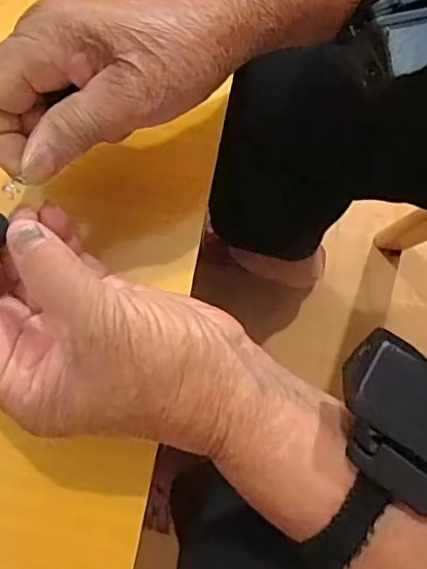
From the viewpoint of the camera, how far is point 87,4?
0.209 meters

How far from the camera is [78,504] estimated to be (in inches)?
11.13

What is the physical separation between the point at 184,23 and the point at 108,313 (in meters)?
0.119

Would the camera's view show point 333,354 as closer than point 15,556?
No

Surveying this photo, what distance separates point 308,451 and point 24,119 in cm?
17.8

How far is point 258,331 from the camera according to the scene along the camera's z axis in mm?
817

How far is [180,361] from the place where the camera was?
226 mm

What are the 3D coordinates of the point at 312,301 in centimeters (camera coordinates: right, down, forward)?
(13.5, 1.7, 81.2)

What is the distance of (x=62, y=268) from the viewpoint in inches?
8.89

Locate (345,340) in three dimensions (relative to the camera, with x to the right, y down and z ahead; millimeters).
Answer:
(176, 67, 811)

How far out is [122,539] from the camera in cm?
28.0

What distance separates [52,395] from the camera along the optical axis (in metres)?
0.234

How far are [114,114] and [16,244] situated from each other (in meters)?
0.065

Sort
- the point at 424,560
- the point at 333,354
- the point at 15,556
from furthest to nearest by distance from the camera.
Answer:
the point at 333,354 > the point at 15,556 > the point at 424,560

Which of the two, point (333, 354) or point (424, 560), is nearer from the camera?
point (424, 560)

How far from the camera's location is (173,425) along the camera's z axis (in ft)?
0.769

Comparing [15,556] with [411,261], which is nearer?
[15,556]

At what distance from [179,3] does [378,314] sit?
0.656m

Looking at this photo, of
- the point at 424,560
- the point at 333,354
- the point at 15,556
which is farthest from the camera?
the point at 333,354

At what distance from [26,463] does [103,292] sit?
0.105 m

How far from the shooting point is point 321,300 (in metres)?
0.811

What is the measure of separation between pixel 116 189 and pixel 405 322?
603mm

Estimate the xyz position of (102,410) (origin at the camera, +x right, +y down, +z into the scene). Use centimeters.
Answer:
(-4.1, 4.4, 23.0)
